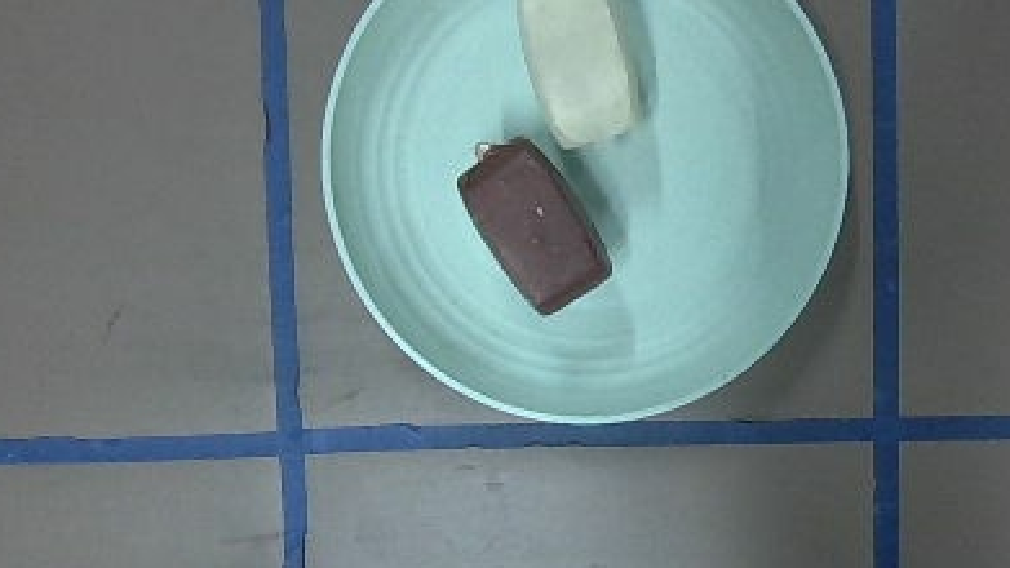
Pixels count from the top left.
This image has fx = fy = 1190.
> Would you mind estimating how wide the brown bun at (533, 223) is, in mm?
approximately 36 millimeters
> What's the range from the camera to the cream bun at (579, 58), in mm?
approximately 428 millimeters
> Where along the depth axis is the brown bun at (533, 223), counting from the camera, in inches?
approximately 17.0 inches
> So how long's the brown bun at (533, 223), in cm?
approximately 6.4 centimeters
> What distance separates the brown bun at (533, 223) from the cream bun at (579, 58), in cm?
approximately 6.1 centimeters
